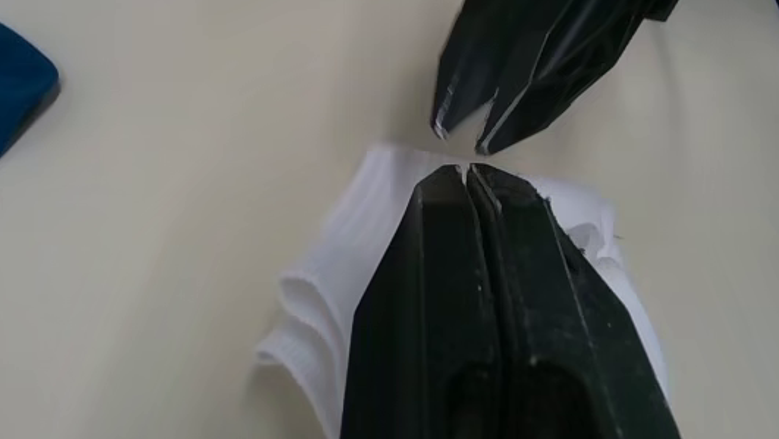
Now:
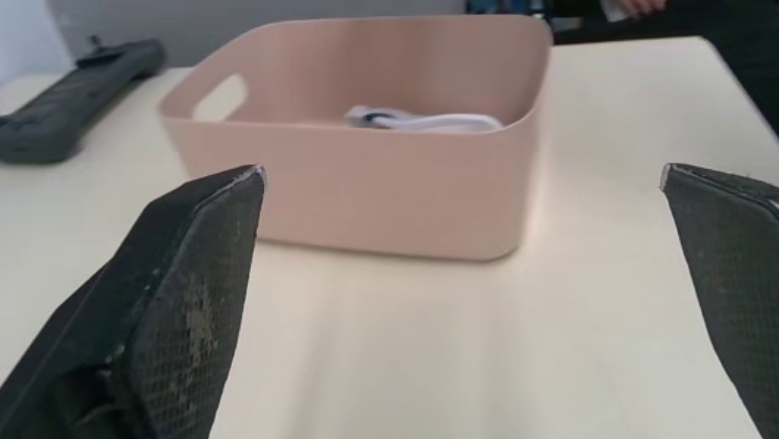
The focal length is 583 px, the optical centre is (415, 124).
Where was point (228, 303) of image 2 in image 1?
on the gripper
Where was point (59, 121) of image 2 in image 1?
out of view
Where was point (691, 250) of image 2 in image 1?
on the gripper
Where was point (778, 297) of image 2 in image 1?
on the gripper
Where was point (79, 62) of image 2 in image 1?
out of view
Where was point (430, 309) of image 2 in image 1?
out of view
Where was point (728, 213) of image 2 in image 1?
on the gripper
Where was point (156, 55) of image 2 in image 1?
out of view
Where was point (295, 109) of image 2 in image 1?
out of view
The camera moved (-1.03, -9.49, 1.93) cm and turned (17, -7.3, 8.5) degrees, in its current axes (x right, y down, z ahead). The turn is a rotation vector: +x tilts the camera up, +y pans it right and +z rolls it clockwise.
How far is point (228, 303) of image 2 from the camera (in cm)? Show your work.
In image 1: it moves with the camera, so can't triangulate
Estimated depth: about 8.0 cm
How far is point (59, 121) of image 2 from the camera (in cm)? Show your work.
In image 1: out of view, so can't triangulate
Estimated depth: about 54.7 cm
